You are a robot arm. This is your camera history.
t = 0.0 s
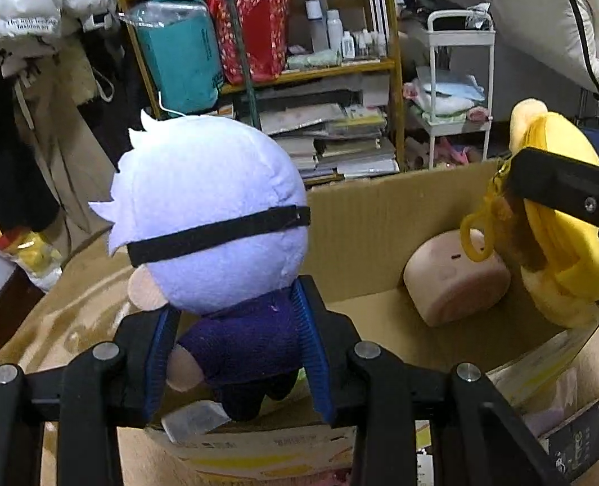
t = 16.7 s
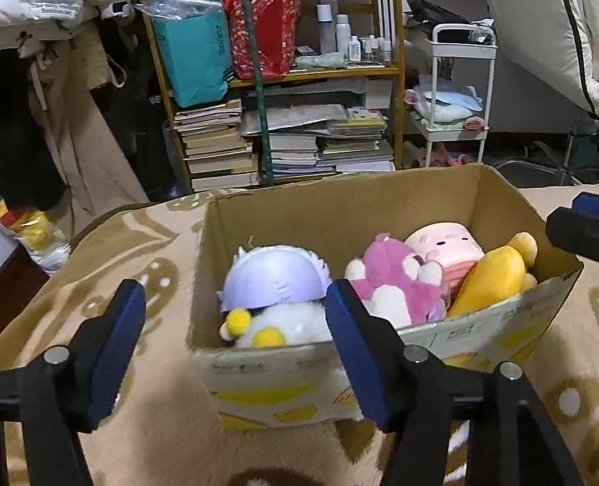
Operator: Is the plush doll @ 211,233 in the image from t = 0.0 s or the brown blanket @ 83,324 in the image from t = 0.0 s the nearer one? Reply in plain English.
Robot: The plush doll, it seems.
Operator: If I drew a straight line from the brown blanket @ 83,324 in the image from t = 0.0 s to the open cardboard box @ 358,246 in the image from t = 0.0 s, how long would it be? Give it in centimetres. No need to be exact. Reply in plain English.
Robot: Somewhere around 28 centimetres.
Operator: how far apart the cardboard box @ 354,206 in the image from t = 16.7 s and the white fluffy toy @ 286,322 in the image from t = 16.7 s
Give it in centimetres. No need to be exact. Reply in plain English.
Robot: roughly 13 centimetres
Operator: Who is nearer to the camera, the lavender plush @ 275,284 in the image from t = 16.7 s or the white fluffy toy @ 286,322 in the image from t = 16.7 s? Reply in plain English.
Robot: It's the white fluffy toy.
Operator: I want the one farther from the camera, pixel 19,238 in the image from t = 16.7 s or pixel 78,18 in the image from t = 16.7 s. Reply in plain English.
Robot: Pixel 19,238 in the image from t = 16.7 s is further.
